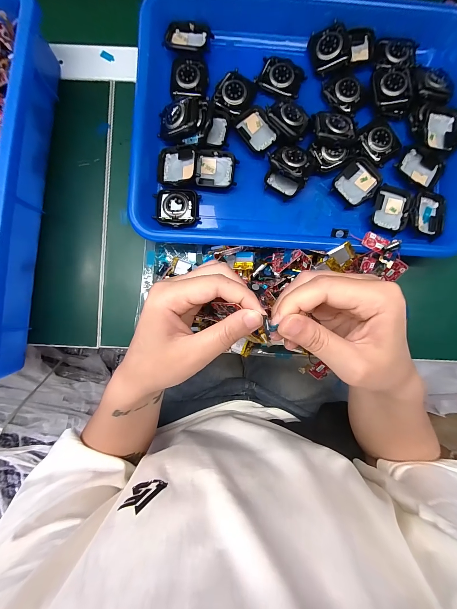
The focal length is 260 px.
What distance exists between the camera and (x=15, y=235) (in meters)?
0.228

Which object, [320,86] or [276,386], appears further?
[276,386]

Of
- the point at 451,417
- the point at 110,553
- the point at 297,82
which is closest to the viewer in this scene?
the point at 110,553

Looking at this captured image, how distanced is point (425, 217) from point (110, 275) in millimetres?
337

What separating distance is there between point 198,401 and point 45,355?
595 millimetres

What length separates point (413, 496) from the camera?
20.7 centimetres

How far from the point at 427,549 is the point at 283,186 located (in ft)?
1.011

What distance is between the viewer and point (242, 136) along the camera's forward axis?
25.4cm

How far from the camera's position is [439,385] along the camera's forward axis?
632mm

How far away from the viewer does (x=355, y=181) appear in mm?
264

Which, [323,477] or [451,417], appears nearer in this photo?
[323,477]

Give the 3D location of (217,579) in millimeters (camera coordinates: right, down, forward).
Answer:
(-7, 167, 156)

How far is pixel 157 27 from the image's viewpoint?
24.4cm

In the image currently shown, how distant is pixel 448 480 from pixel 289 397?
0.201 meters

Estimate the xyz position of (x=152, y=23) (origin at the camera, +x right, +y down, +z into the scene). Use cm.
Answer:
(-7.1, -26.4, 24.1)

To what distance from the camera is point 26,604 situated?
0.483 ft

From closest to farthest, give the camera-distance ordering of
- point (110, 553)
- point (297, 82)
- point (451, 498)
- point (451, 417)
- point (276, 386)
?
point (110, 553), point (451, 498), point (297, 82), point (276, 386), point (451, 417)

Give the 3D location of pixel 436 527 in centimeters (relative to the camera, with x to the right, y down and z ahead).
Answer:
(14.5, 15.5, 17.8)

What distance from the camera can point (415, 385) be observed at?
0.194m

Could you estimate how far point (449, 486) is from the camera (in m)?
0.238

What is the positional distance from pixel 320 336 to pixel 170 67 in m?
0.299

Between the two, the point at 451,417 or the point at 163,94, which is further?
the point at 451,417

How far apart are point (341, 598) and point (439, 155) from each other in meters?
0.370
